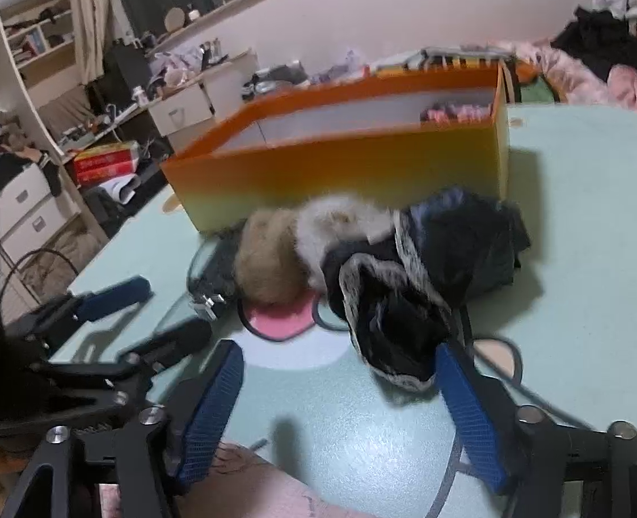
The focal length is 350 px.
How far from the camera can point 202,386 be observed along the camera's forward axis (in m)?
0.090

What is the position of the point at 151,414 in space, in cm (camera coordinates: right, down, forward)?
(-4.3, 4.0, 7.6)

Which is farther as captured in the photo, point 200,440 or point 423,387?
point 423,387

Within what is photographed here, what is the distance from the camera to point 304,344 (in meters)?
0.165

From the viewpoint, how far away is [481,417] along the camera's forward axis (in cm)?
7.6

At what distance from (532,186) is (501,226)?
105 millimetres

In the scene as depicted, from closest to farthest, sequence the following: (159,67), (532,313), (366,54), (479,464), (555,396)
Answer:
(479,464), (555,396), (532,313), (366,54), (159,67)

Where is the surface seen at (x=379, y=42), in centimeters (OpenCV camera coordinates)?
(24.3, -91.1, 125.7)

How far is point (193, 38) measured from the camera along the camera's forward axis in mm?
1533

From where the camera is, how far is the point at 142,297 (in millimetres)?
235

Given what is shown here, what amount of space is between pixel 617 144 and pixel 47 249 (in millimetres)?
2088

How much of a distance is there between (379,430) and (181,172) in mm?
213

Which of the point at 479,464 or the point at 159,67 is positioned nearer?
the point at 479,464

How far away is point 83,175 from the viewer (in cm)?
145.2

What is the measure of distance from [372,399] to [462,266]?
63 millimetres

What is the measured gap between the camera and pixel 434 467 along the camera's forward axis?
3.97 inches

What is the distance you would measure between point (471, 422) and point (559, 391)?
0.168ft

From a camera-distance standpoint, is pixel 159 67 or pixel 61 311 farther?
pixel 159 67

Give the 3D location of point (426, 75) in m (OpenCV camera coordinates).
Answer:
(0.082, -0.142, 0.234)

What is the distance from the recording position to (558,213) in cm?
17.0

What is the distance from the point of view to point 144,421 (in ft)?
0.239

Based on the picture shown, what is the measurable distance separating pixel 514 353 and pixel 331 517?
0.093m

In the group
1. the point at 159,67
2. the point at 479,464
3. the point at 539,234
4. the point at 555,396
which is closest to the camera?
the point at 479,464
